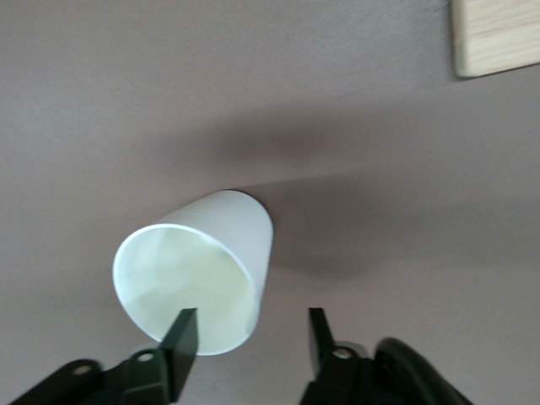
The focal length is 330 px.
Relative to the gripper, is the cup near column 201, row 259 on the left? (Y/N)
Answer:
Y.
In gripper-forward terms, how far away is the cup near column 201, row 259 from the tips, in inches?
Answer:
Roughly 2.7 in.
